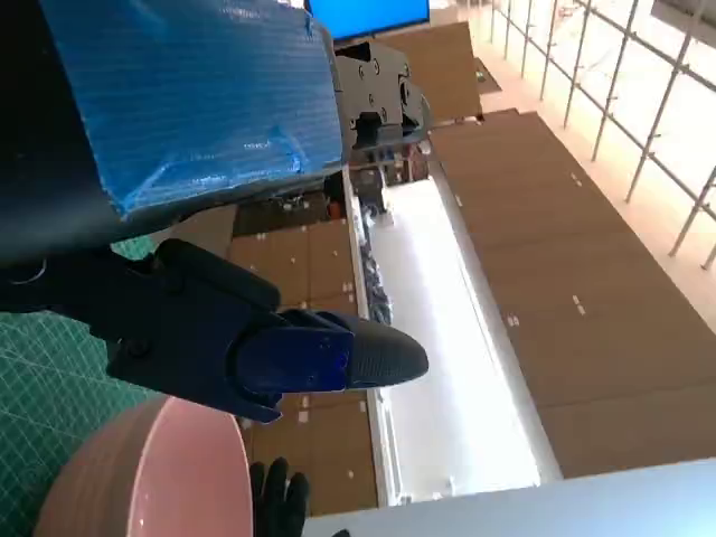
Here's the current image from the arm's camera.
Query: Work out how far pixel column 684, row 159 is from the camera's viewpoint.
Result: I'd estimate 2.69 m.
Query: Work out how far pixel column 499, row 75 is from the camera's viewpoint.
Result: I'd estimate 4.25 m.
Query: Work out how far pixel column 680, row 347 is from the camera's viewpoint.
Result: I'd estimate 1.86 m.
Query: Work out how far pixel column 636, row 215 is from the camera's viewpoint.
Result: I'd estimate 2.74 m.
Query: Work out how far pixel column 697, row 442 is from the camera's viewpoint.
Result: I'd estimate 1.60 m.
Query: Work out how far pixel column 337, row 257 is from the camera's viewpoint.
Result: I'd estimate 2.65 m.
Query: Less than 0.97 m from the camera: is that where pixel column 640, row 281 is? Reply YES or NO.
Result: NO
